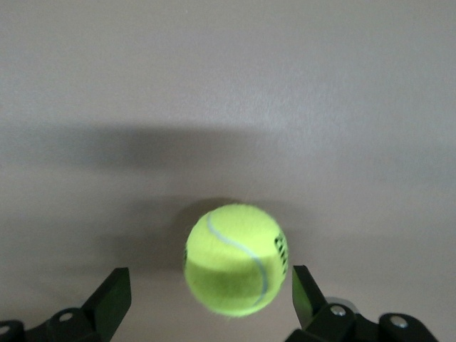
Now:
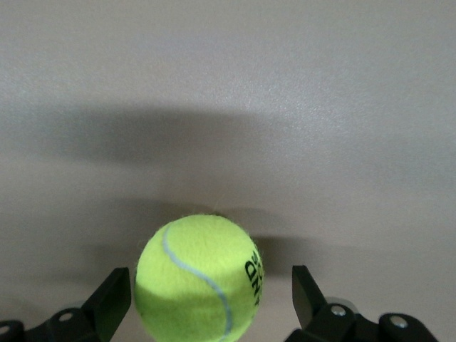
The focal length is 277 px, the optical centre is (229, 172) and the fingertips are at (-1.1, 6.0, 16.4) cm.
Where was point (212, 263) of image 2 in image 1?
[250, 238]
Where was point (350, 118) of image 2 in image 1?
[351, 122]
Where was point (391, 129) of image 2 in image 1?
[386, 129]
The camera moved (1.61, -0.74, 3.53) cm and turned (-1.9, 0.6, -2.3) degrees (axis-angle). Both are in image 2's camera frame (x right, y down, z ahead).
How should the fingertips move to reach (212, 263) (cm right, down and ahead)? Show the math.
Same point in image 1: (250, 238)
Lens distortion: small
Without the rotation = (250, 238) rotated by (1.9, -0.6, 2.3) degrees = (244, 229)
Parallax in y = 229 - 263 = -34 px
Pixels from centre = 229 - 172 = 57 px
Depth = (focal length * move down - pixels from centre * move ahead) / parallax = (277 * (-0.74) - 57 * 3.53) / (-34) = (-204.98 - 201.21) / (-34) = -406.19 / (-34) = 11.9 cm
Right of the camera = (x - centre x) * depth / focal length = (212 - 229) * 11.9 / 277 = -0.7 cm
Down from the camera = (y - centre y) * depth / focal length = (263 - 172) * 11.9 / 277 = 3.9 cm
From the fingertips = (right, down, depth) - fingertips = (-0.7, 3.9, 11.9) - (-1.1, 6.0, 16.4) = (0.4, -2.1, -4.5) cm
Is that point where the fingertips would close? no
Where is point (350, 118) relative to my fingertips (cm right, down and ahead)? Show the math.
Same point in image 1: (351, 122)
Lens distortion: small
Without the rotation = (351, 122) rotated by (1.9, -0.6, 2.3) degrees = (350, 118)
Parallax in x = 350 - 350 = 0 px, too small to triangulate
Estimated depth: about 16.4 cm
Right of the camera = (x - centre x) * depth / focal length = (350 - 229) * 16.4 / 277 = 7.2 cm
Down from the camera = (y - centre y) * depth / focal length = (118 - 172) * 16.4 / 277 = -3.2 cm
From the fingertips = (right, down, depth) - fingertips = (7.2, -3.2, 16.4) - (-1.1, 6.0, 16.4) = (8.3, -9.2, 0.0) cm
Is that point where the fingertips would close? no
